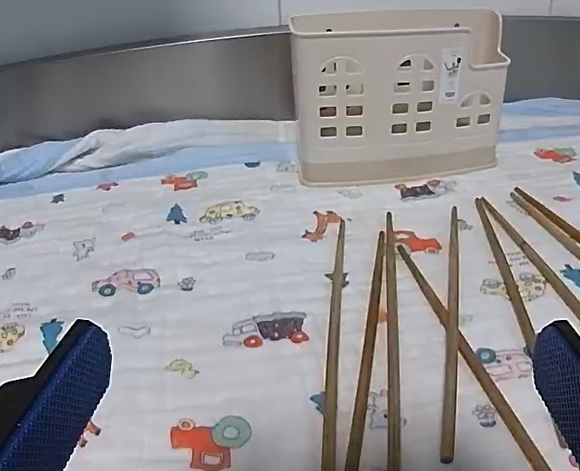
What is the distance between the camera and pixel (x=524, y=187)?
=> Maybe 17.6 in.
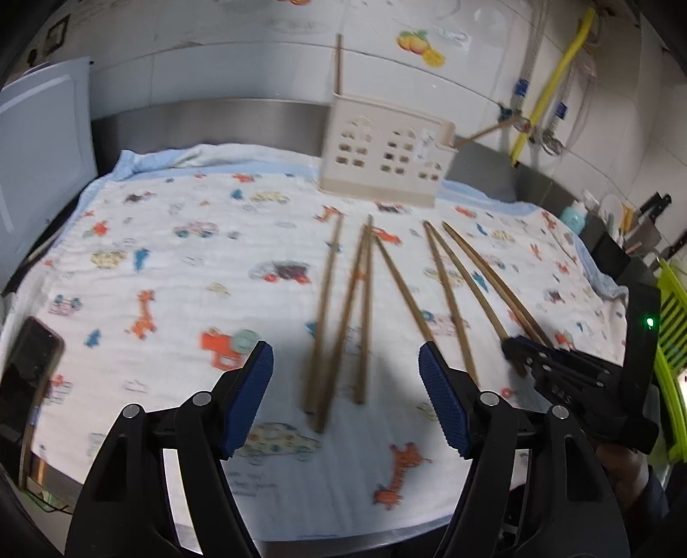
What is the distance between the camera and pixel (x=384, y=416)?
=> Maybe 6.3 in.
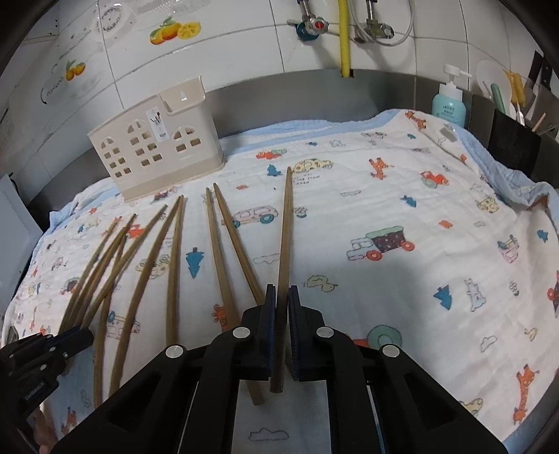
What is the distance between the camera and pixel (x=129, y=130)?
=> Maybe 8.5 in.
